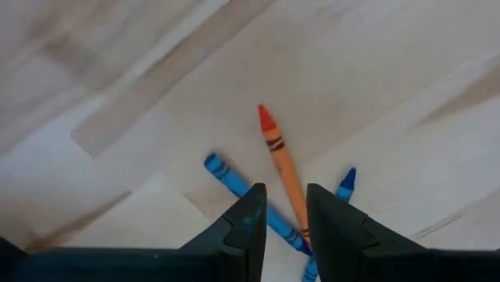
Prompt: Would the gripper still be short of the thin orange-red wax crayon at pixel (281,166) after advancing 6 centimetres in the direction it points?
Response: No

